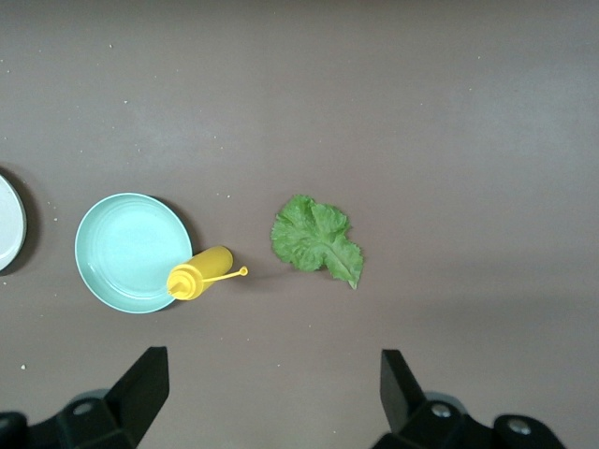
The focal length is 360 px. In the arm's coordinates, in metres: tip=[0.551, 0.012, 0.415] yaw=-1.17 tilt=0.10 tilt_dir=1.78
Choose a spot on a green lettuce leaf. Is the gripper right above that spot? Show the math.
Green lettuce leaf: at (309, 238)
Where the gripper would land: (317, 239)
Error right in the picture: about -0.012 m
Error up in the picture: about 0.000 m
Picture right, in the arm's axes = (cos(yaw), sin(yaw)) = (cos(-1.17), sin(-1.17)) = (0.390, -0.921)
Picture up, in the arm's axes = (-sin(yaw), cos(yaw)) = (0.921, 0.390)
Move = error right * picture right + error up * picture up = -0.012 * (0.390, -0.921) + 0.000 * (0.921, 0.390) = (-0.005, 0.011) m
Goal = tip + move = (0.551, 0.012) + (-0.005, 0.011) = (0.546, 0.023) m
Length of the move = sqrt((-0.005)^2 + 0.011^2) = 0.012 m
Lined up (within 0.02 m)? 0.012 < 0.02, so yes
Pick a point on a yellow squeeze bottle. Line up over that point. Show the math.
Yellow squeeze bottle: at (190, 278)
Where the gripper would land: (317, 239)
Error right in the picture: about -0.149 m
Error up in the picture: about -0.031 m
Picture right, in the arm's axes = (cos(yaw), sin(yaw)) = (cos(-1.17), sin(-1.17)) = (0.390, -0.921)
Picture up, in the arm's axes = (-sin(yaw), cos(yaw)) = (0.921, 0.390)
Move = error right * picture right + error up * picture up = -0.149 * (0.390, -0.921) + (-0.031) * (0.921, 0.390) = (-0.087, 0.125) m
Goal = tip + move = (0.551, 0.012) + (-0.087, 0.125) = (0.464, 0.137) m
Length of the move = sqrt((-0.087)^2 + 0.125^2) = 0.152 m
Lined up before the move (within 0.02 m)? 0.152 >= 0.02, so no
